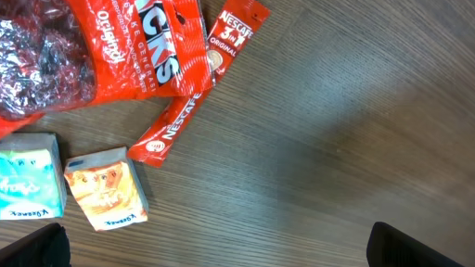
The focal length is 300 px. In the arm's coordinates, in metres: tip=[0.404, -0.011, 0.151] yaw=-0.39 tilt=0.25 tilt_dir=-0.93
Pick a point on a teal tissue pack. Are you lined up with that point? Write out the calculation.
Teal tissue pack: at (19, 163)
Going straight down, the gripper lands at: (175, 71)
Gap right in the image ≈ -0.119 m
Gap up in the image ≈ -0.059 m
Image right, in the arm's axes = (cos(yaw), sin(yaw)) = (cos(-0.39), sin(-0.39)) = (0.925, -0.380)
Image up, in the arm's axes = (-sin(yaw), cos(yaw)) = (0.380, 0.925)
Move = gap right × image right + gap up × image up = -0.119 × (0.925, -0.380) + (-0.059) × (0.380, 0.925) = (-0.132, -0.009) m
Goal = tip + move = (0.404, -0.011) + (-0.132, -0.009) = (0.272, -0.020) m
Distance to move = √((-0.132)² + (-0.009)²) = 0.132 m
Lined up (within 0.02 m)? 0.132 ≥ 0.02, so no
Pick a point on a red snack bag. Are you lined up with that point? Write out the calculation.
Red snack bag: at (52, 38)
Going straight down, the gripper lands at: (175, 71)
Gap right in the image ≈ -0.067 m
Gap up in the image ≈ 0.033 m
Image right, in the arm's axes = (cos(yaw), sin(yaw)) = (cos(-0.39), sin(-0.39)) = (0.925, -0.380)
Image up, in the arm's axes = (-sin(yaw), cos(yaw)) = (0.380, 0.925)
Move = gap right × image right + gap up × image up = -0.067 × (0.925, -0.380) + 0.033 × (0.380, 0.925) = (-0.049, 0.056) m
Goal = tip + move = (0.404, -0.011) + (-0.049, 0.056) = (0.355, 0.045) m
Distance to move = √((-0.049)² + 0.056²) = 0.074 m
Lined up (within 0.02 m)? 0.074 ≥ 0.02, so no
